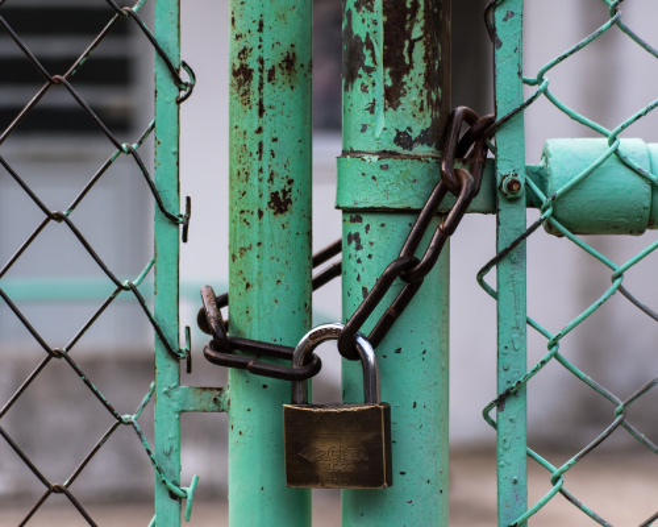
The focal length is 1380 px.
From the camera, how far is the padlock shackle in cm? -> 65.1
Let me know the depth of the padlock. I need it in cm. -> 65.7
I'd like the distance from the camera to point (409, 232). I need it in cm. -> 66.2
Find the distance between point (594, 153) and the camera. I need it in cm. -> 67.4
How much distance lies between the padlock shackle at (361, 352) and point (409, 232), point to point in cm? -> 6.2
